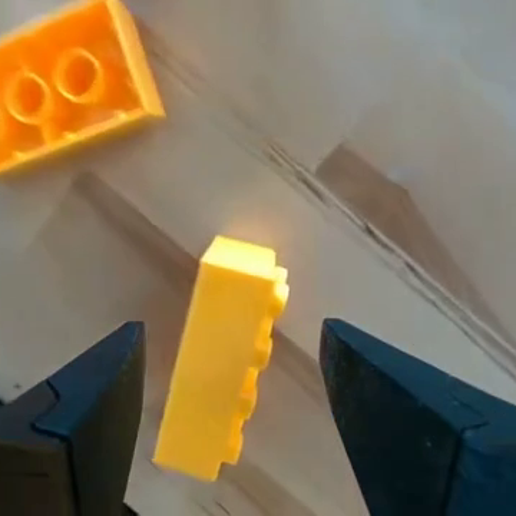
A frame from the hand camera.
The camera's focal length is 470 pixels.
Sweeping across the picture rightward, which of the orange block at column 35, row 89 or the yellow block at column 224, row 360 gets touched first?
A: the yellow block
B: the orange block
Answer:
B: the orange block
If a robot asked for the leftmost of the yellow block at column 224, row 360 and the orange block at column 35, row 89 picked the yellow block at column 224, row 360, did it make a mistake?
A: no
B: yes
Answer:
B: yes
